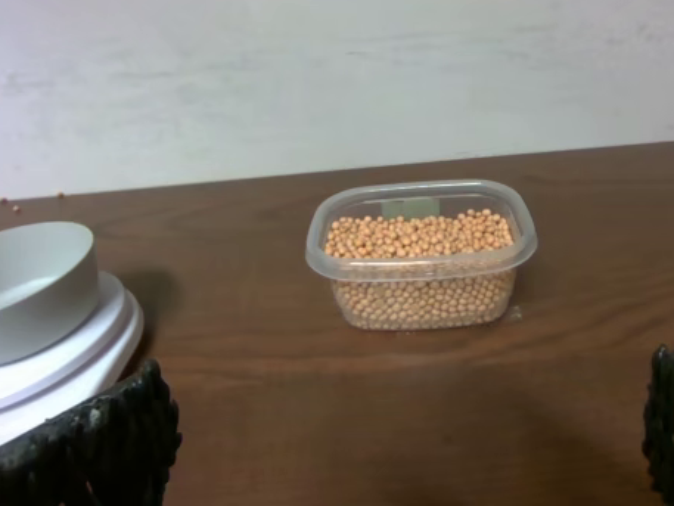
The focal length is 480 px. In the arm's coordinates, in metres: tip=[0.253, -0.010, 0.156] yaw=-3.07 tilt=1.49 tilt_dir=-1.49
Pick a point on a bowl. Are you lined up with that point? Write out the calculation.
Bowl: pixel (39, 263)
Where the gripper would land if it went straight down: below the picture
Offset right in the picture ≈ -0.287 m
Offset up in the picture ≈ 0.240 m
Picture right, in the arm's axes = (cos(yaw), sin(yaw)) = (cos(-3.07), sin(-3.07)) = (-0.997, -0.072)
Picture up, in the arm's axes = (-sin(yaw), cos(yaw)) = (0.072, -0.997)
Move = offset right × picture right + offset up × picture up = -0.287 × (-0.997, -0.072) + 0.240 × (0.072, -0.997) = (0.303, -0.219) m
Goal = tip + move = (0.253, -0.010) + (0.303, -0.219) = (0.556, -0.229) m
Length of the move = √(0.303² + (-0.219)²) = 0.374 m
Lined up (within 0.02 m)? 0.374 ≥ 0.02, so no
